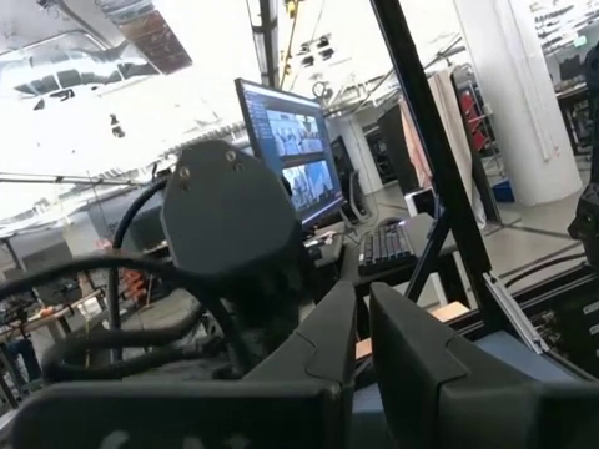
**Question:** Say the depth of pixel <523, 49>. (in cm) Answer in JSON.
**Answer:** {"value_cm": 363.7}

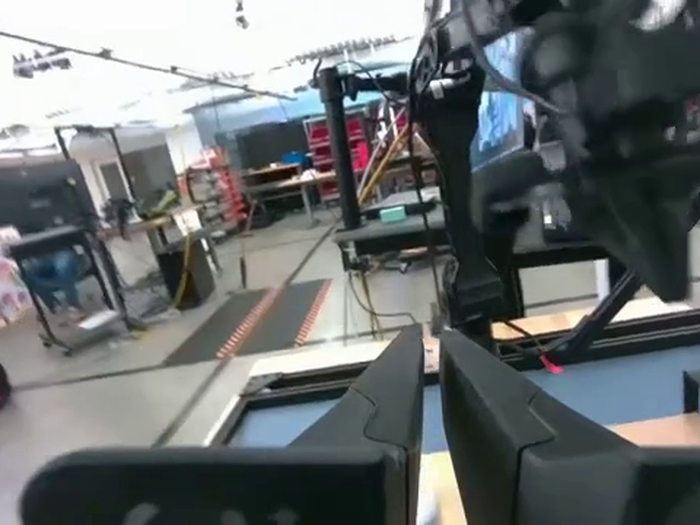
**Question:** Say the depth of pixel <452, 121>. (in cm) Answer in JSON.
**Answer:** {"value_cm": 57.4}

